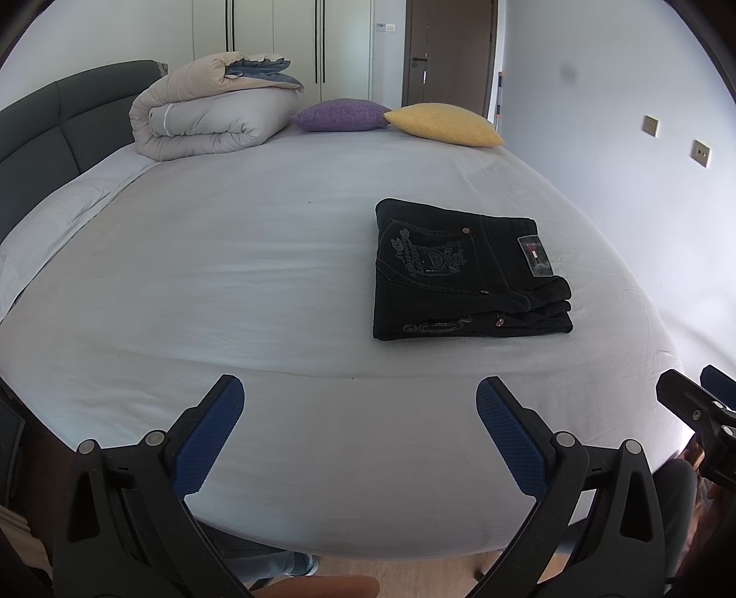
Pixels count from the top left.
- distance camera to point (x=387, y=484): 20.1 centimeters
- true distance point (x=602, y=365) to point (x=267, y=140): 111.1 centimeters
- point (x=442, y=496) depth value: 19.3 centimeters
- point (x=602, y=365)-to-point (x=267, y=140) depth gap: 61.5 centimeters
- point (x=271, y=211) depth from viewpoint: 51.6 centimeters
- distance from camera to point (x=343, y=186): 58.5 centimeters
